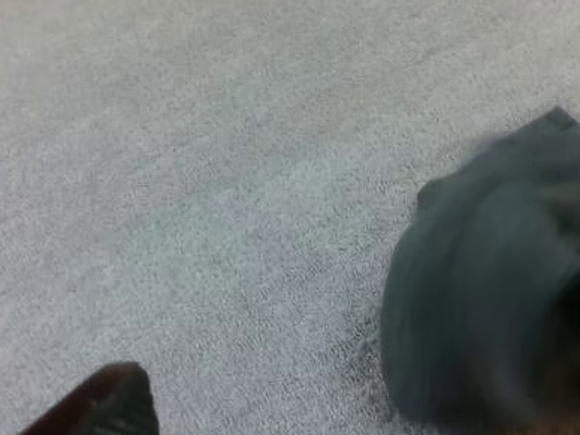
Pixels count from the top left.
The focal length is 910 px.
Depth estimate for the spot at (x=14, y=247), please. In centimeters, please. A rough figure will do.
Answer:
roughly 49 cm
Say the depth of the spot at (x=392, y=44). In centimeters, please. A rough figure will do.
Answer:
roughly 57 cm
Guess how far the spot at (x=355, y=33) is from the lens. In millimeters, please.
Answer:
roughly 581 mm
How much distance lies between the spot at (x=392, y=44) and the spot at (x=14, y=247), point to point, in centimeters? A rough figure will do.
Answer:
roughly 26 cm
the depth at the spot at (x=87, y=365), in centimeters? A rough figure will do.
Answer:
roughly 44 cm
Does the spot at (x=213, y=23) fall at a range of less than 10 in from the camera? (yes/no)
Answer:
no
